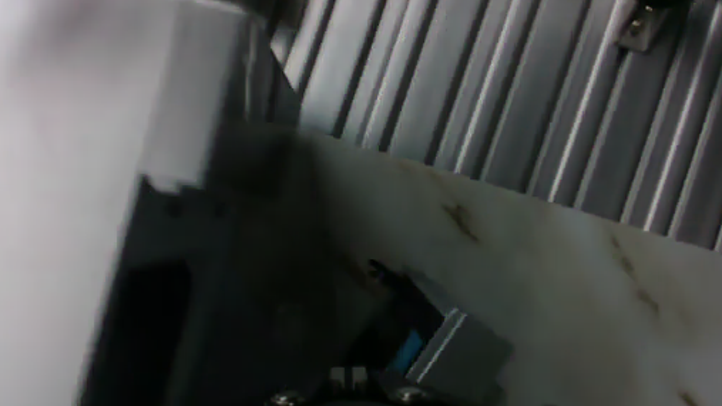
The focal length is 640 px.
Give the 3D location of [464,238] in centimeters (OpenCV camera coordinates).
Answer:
(8.4, 2.9, 51.7)

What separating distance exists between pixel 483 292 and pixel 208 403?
23.8cm

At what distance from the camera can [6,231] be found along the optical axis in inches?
10.00

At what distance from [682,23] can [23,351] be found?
1.705 ft

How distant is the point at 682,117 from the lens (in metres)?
0.522

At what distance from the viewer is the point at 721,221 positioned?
1.699 ft

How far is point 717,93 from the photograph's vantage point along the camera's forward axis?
0.523 m

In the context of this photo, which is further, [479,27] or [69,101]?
[479,27]

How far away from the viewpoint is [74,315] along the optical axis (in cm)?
25.3

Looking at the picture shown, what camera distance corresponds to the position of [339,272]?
51.9 cm

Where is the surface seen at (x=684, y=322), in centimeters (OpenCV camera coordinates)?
(25.6, 9.5, 51.3)

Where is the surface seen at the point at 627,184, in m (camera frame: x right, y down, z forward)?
(0.215, -0.015, 0.521)

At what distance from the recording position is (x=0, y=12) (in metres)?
0.255

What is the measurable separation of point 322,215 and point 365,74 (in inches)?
4.76

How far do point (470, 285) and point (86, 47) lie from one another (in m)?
0.351

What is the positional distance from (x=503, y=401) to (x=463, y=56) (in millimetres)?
280

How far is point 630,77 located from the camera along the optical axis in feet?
1.720

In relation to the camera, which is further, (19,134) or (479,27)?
(479,27)

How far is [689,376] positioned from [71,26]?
0.499 m

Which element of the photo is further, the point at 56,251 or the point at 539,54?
the point at 539,54

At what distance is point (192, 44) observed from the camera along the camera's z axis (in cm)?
25.7
